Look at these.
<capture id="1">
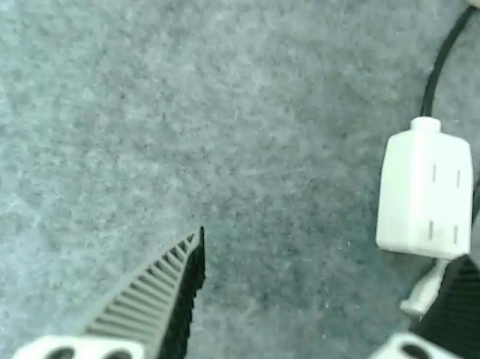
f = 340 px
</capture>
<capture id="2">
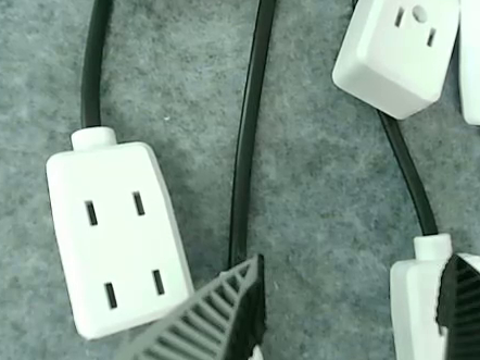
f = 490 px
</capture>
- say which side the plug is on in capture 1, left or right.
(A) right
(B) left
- A
